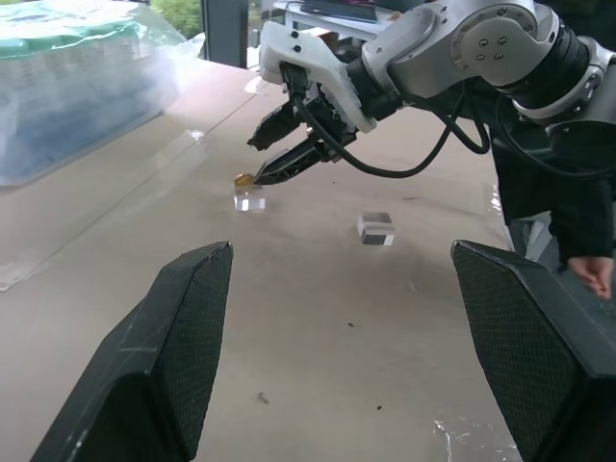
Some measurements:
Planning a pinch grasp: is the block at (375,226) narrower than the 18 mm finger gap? No.
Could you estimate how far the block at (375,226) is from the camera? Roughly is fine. ~352 mm.
